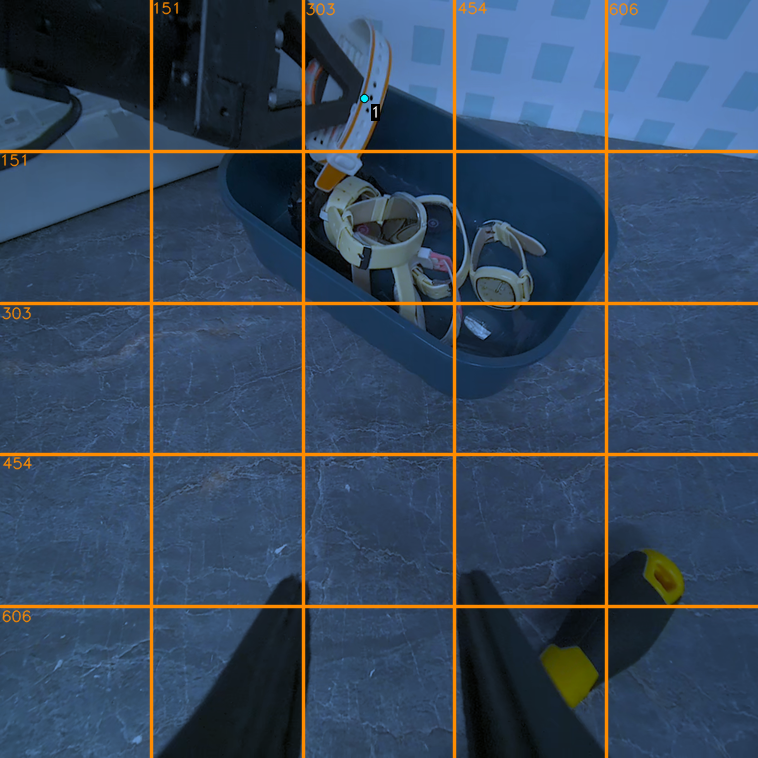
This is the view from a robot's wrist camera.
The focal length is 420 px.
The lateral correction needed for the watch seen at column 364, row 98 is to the left.
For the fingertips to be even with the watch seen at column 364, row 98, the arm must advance eight inches.
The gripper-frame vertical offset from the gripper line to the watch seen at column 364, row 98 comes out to four inches up.
